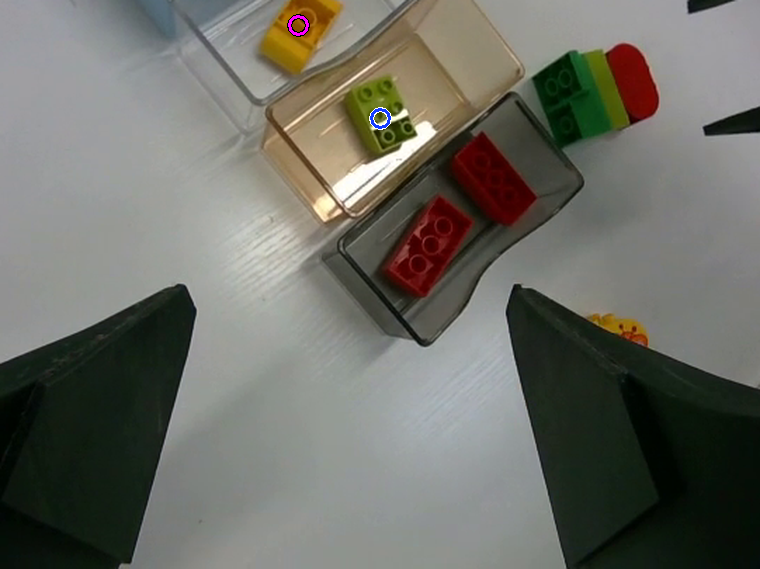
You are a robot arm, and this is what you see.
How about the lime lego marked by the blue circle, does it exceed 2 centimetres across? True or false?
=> True.
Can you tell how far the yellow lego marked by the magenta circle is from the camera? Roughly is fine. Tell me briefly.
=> Its depth is about 36 centimetres.
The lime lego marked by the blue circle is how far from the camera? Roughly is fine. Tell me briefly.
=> Its depth is about 37 centimetres.
